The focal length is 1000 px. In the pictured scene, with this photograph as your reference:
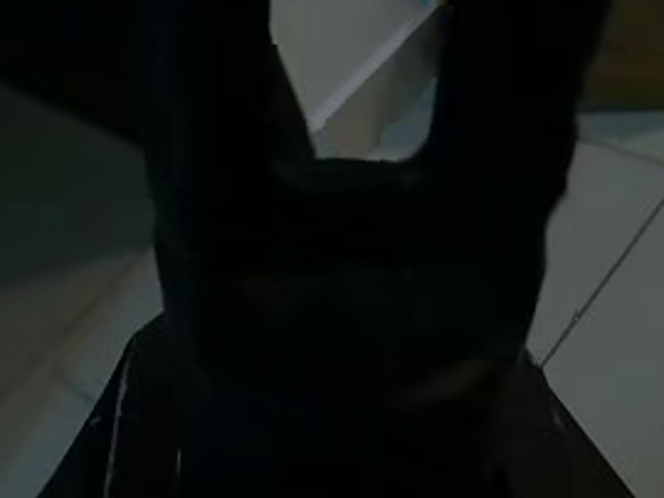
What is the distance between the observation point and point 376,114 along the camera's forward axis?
4.059 feet

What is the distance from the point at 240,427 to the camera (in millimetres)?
67

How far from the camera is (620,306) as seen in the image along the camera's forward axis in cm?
99.8

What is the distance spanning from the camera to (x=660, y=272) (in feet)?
3.310
